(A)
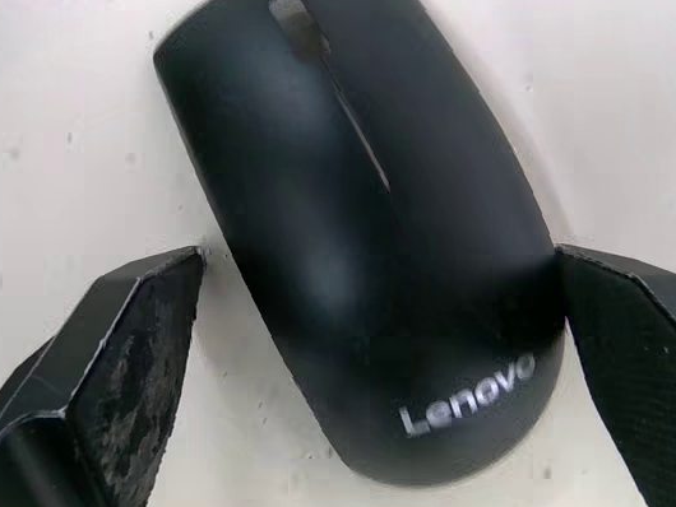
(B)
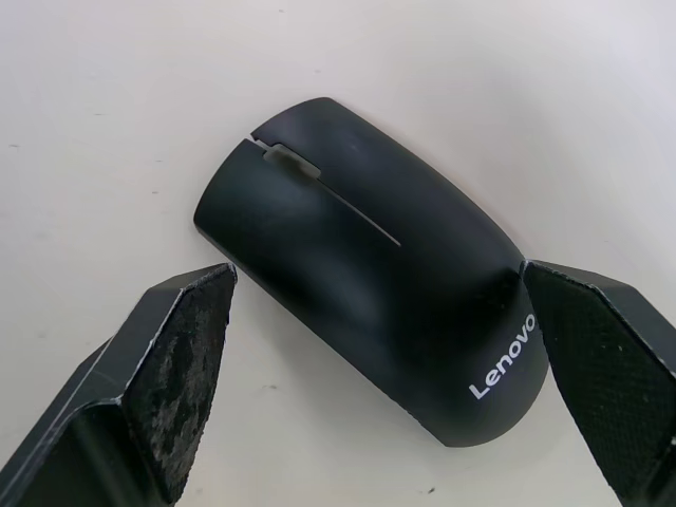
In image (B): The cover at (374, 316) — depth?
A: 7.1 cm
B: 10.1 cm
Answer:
B
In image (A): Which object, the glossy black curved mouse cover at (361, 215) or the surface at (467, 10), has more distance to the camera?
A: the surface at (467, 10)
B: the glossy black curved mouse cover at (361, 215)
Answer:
A
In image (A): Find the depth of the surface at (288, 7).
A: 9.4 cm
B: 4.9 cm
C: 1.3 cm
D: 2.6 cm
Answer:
A
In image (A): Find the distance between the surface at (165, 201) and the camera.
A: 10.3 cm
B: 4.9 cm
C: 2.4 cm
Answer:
A
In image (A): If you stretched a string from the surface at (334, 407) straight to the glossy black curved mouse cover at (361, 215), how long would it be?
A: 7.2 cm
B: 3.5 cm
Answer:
B
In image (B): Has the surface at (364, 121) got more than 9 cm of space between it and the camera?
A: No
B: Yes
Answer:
B
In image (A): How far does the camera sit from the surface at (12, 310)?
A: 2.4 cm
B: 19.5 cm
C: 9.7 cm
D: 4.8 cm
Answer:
C
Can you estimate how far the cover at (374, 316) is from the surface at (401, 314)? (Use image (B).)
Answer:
0.7 cm
